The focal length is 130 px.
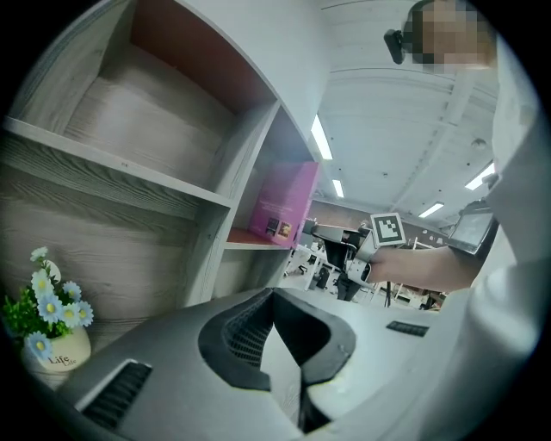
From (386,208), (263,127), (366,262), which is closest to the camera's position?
(263,127)

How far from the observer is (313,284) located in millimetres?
2487

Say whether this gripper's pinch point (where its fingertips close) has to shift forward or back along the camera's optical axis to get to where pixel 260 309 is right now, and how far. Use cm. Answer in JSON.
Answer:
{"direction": "back", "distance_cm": 2.8}

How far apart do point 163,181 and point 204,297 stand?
197 mm

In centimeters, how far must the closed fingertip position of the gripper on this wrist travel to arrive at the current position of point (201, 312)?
7.2

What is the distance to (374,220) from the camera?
221 mm

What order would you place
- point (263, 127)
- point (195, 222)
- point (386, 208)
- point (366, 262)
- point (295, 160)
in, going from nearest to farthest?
point (263, 127) < point (366, 262) < point (195, 222) < point (295, 160) < point (386, 208)

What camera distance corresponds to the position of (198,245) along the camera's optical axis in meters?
0.23

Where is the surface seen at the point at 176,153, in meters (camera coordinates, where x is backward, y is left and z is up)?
(-0.197, 0.193, 0.127)

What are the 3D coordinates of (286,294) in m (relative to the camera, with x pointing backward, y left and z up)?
(-0.093, -0.008, -0.058)

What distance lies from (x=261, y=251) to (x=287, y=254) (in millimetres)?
110

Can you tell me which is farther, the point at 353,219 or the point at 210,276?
the point at 353,219

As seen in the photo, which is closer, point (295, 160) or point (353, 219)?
point (295, 160)

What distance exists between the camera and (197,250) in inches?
8.87

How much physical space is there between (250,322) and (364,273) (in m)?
0.25

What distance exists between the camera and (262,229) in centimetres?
38.5

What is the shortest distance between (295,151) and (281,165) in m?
0.07

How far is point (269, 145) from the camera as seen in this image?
0.36 metres

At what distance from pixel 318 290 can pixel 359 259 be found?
2.82 m

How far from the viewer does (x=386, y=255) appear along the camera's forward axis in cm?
20.2

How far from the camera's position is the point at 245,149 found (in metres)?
0.20

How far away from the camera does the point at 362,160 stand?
241.0 cm

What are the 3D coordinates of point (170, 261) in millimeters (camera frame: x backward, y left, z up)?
(-239, 239, -94)

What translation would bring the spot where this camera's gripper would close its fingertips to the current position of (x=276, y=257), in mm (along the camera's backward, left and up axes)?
(-311, 7, -71)

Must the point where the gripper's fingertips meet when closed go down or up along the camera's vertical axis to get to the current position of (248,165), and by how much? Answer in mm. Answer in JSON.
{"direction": "up", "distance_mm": 138}

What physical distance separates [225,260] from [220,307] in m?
0.33

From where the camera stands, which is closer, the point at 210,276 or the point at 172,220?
the point at 210,276
